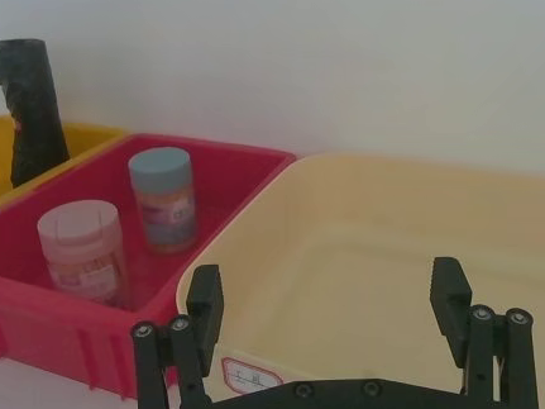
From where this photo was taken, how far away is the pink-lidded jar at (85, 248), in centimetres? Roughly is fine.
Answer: 32 cm
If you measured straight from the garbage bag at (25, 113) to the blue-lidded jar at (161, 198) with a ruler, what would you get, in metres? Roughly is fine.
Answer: 0.17 m
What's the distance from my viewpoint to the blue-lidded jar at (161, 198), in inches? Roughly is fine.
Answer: 16 in
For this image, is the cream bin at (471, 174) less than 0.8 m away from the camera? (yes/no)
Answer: Yes
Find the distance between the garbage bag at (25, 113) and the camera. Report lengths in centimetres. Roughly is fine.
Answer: 46 cm
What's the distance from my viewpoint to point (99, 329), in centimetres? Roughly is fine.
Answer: 27 cm
